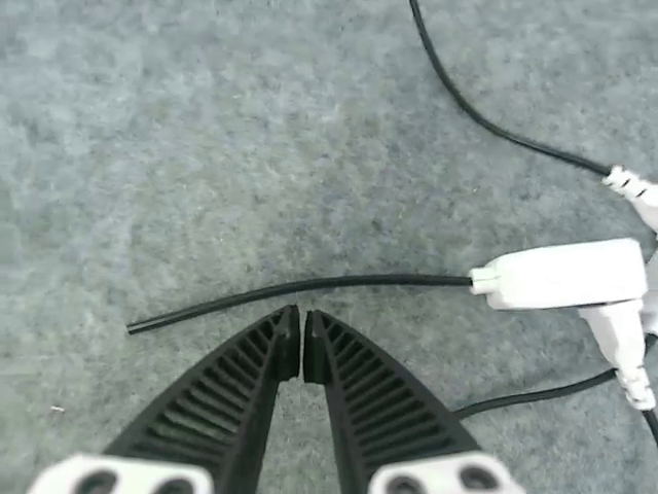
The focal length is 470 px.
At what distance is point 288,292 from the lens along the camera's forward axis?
172 millimetres

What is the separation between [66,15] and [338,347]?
177mm

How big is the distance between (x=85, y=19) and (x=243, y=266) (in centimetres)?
12.1

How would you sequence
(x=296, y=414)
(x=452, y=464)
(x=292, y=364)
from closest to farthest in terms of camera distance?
(x=452, y=464) < (x=292, y=364) < (x=296, y=414)

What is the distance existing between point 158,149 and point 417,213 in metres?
0.10

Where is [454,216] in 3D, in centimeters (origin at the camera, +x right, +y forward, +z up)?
(5.1, 18.4, 1.0)

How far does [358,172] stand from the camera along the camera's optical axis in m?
0.18

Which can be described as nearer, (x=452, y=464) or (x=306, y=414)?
(x=452, y=464)

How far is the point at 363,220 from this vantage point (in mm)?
180

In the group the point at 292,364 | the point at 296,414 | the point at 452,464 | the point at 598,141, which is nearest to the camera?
the point at 452,464

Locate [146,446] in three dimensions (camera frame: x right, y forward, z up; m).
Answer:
(-0.030, 0.080, -0.035)

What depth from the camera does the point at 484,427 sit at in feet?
0.56

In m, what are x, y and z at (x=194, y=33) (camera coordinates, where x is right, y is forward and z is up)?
(-0.053, 0.192, 0.085)

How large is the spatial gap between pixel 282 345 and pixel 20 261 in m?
0.11

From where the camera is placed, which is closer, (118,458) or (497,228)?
(118,458)

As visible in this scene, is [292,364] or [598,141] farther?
[598,141]

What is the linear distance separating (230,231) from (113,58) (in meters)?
0.09

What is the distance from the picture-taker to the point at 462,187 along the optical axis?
0.19m

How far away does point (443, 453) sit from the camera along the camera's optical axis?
0.267 feet

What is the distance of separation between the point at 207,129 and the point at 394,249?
8.7 centimetres

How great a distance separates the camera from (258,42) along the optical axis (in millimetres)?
192

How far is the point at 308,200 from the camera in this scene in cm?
18.0

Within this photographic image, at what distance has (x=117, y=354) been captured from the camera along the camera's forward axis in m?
0.16
